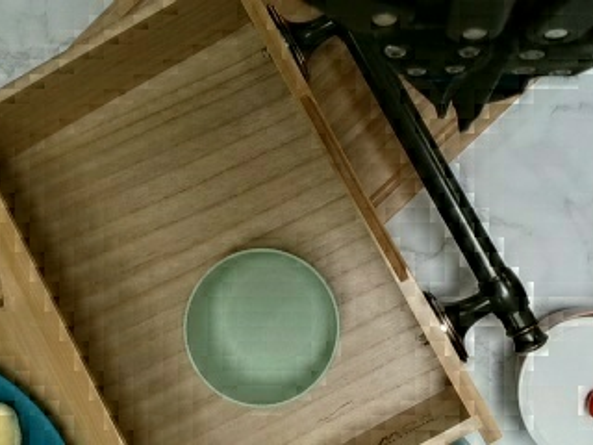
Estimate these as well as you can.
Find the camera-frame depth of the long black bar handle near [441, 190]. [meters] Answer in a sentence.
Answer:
From the viewpoint of this photo, the long black bar handle near [441, 190] is 0.392 meters away.
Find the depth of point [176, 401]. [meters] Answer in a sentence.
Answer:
From the viewpoint of this photo, point [176, 401] is 0.471 meters away.
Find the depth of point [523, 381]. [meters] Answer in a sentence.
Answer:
From the viewpoint of this photo, point [523, 381] is 0.406 meters away.
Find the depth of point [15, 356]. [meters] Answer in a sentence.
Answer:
From the viewpoint of this photo, point [15, 356] is 0.387 meters away.
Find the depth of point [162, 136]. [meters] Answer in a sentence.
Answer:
From the viewpoint of this photo, point [162, 136] is 0.476 meters away.
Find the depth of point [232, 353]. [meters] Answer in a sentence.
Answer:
From the viewpoint of this photo, point [232, 353] is 0.460 meters away.
